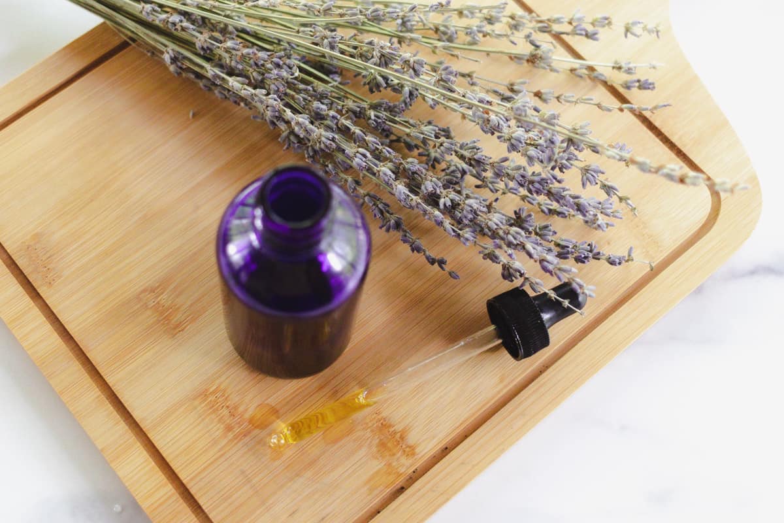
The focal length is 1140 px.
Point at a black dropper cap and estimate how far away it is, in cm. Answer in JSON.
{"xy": [530, 318], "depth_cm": 42.0}
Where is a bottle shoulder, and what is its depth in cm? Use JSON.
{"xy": [293, 270], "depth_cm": 34.4}
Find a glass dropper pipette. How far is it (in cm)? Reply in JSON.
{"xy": [505, 330], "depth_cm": 42.9}
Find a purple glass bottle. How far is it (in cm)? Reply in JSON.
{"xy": [291, 270], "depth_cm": 34.4}
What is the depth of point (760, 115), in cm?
53.4
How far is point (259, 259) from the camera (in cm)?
34.6
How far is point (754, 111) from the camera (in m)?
0.54
